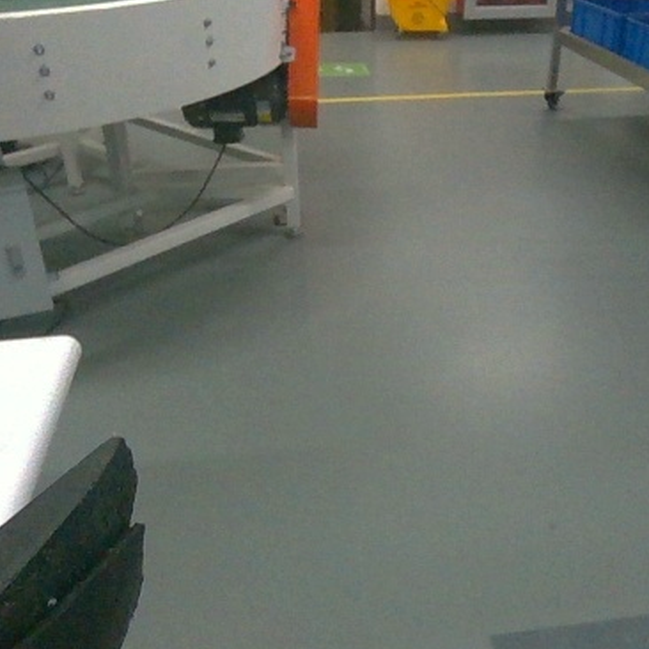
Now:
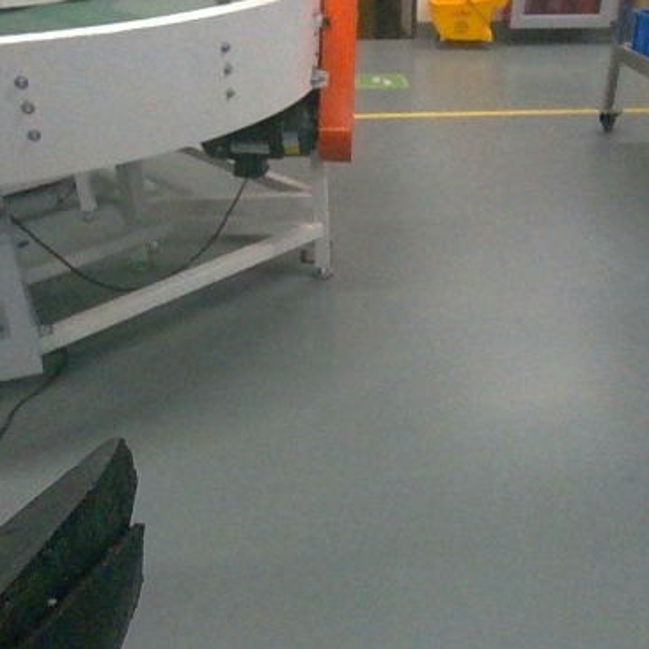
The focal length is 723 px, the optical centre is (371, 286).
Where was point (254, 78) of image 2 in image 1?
[232, 50]
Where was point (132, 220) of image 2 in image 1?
[120, 189]
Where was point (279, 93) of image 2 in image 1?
[253, 64]
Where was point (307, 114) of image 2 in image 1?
[277, 85]
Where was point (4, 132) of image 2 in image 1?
[24, 91]
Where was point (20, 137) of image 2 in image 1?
[38, 96]
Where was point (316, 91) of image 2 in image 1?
[285, 65]
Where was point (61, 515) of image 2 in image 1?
on the gripper
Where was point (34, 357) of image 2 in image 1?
[46, 296]
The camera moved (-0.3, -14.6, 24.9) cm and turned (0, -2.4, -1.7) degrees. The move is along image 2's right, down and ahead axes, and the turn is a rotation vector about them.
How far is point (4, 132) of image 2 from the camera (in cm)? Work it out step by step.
In image 1: (24, 91)
Lens distortion: small
Corrected for the turn = (24, 91) rotated by (0, 2.4, 1.7) degrees = (66, 85)
Parallax in x = 66 − 4 = 62 px
Pixels from centre = 66 − 371 = -305 px
Depth = (focal length × move right − pixels from centre × move ahead) ÷ parallax = (723 × (-0.3) − (-305) × 24.9) ÷ 62 = (-216.9 − (-7594.5)) ÷ 62 = 7377.6 ÷ 62 = 119.0 cm
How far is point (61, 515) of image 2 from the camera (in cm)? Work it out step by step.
In image 1: it moves with the camera, so can't triangulate
Depth ≈ 8.1 cm
